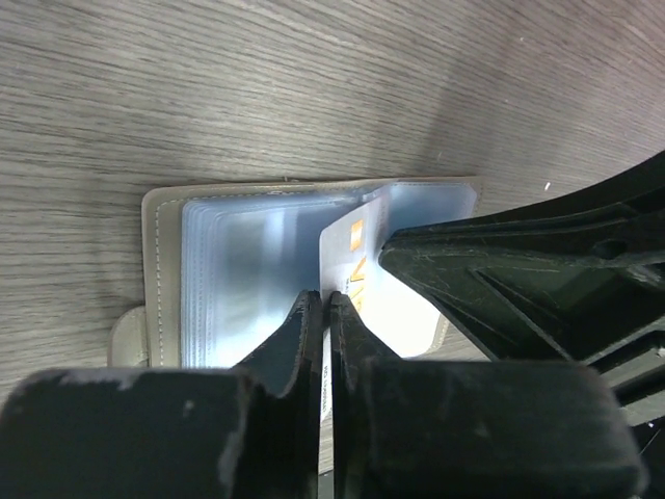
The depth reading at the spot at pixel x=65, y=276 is 0.12 m.
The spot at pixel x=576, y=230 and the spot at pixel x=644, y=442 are 0.40 m apart.
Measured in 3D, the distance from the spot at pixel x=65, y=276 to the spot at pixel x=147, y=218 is 0.03 m.
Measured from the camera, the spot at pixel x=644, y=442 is 0.40 m away.
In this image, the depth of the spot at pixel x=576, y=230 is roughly 0.13 m.
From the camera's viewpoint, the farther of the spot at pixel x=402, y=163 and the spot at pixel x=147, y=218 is the spot at pixel x=402, y=163.
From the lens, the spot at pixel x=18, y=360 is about 0.12 m away.
